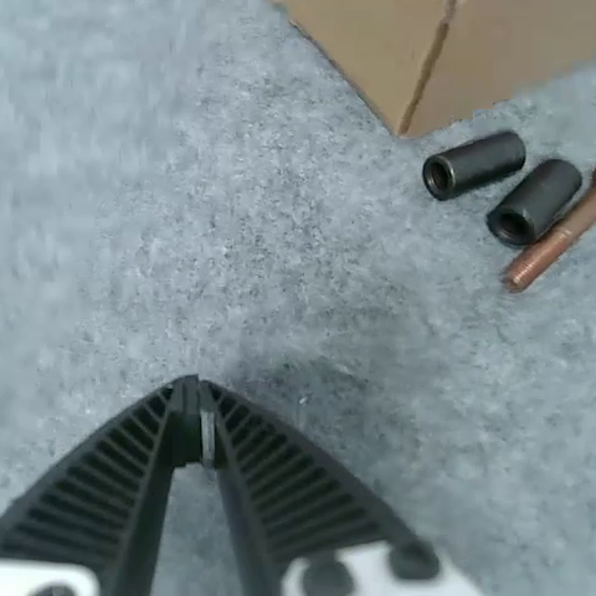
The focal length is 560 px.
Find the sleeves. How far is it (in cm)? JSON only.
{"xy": [473, 165], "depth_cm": 20.9}
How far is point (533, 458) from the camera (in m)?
0.178
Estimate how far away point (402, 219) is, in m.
0.216
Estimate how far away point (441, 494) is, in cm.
17.1
